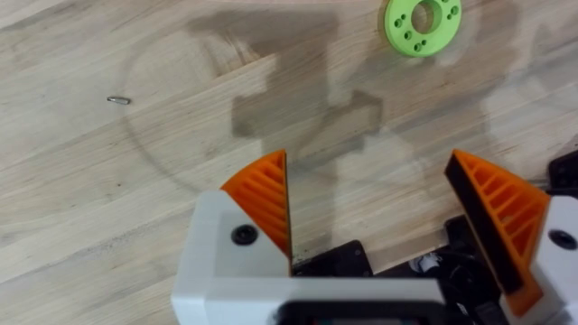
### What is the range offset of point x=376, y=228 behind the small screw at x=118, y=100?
Roughly 7.2 centimeters.

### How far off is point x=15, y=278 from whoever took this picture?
It's roughly 43.7 centimeters from the lens.

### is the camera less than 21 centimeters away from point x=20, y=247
no

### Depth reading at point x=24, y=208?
Roughly 41.6 centimeters.

